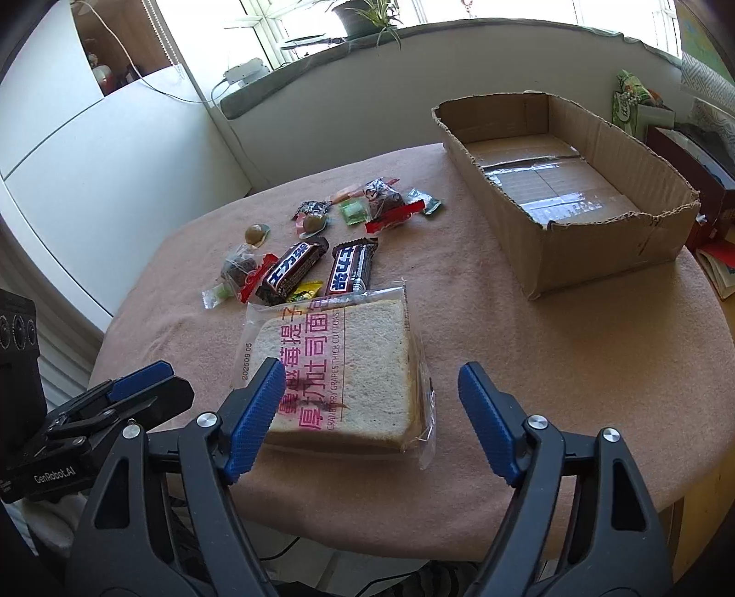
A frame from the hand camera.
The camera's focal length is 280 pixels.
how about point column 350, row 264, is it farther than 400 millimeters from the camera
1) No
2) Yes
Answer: 1
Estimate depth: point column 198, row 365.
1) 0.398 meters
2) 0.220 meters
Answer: 2
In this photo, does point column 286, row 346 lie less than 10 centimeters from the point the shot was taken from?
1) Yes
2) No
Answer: 2
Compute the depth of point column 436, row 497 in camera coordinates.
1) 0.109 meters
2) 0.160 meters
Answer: 1
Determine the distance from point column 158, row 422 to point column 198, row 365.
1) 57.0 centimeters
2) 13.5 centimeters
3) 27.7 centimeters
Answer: 2
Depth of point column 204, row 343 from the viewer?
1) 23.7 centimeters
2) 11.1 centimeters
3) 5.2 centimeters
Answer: 1
